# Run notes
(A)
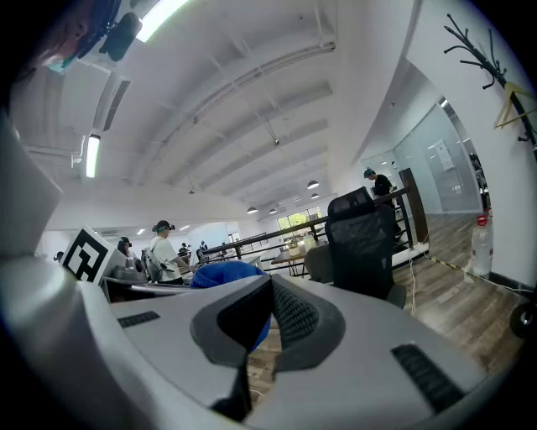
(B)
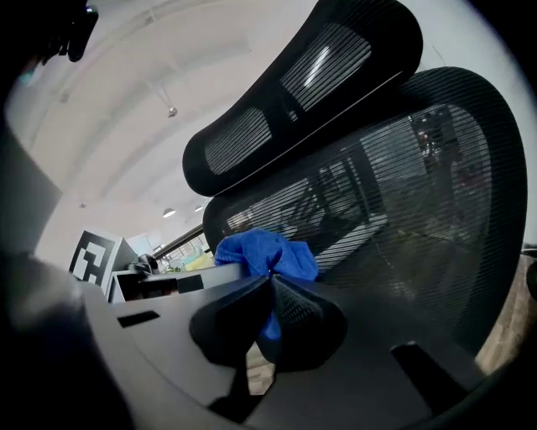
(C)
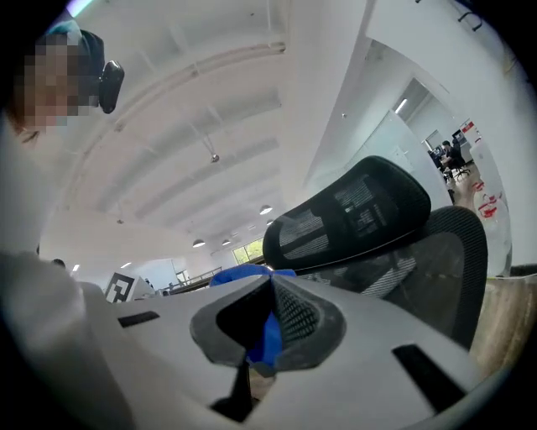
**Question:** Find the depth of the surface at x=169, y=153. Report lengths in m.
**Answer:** Around 2.19 m

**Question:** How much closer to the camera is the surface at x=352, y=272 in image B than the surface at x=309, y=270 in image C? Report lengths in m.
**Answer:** 0.16 m

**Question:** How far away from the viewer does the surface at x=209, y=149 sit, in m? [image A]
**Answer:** Around 3.16 m

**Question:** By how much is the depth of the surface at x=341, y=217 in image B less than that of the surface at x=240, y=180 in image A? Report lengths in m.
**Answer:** 5.18 m

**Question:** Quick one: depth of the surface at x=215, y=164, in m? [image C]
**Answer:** Around 3.25 m

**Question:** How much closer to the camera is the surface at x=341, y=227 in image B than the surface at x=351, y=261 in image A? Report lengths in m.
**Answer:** 0.65 m

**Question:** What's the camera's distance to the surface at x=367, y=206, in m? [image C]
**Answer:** Around 0.19 m

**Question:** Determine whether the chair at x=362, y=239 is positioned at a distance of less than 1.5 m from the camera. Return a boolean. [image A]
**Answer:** True

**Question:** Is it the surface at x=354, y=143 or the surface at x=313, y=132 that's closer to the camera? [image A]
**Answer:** The surface at x=354, y=143

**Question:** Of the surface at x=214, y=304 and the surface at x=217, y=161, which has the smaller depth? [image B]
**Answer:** The surface at x=214, y=304

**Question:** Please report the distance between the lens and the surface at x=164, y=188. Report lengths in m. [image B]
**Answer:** Around 4.00 m

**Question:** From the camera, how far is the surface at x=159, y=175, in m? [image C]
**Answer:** Around 2.51 m

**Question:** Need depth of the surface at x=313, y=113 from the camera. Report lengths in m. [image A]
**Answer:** Around 2.85 m

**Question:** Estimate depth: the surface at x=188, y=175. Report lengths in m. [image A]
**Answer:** Around 3.62 m

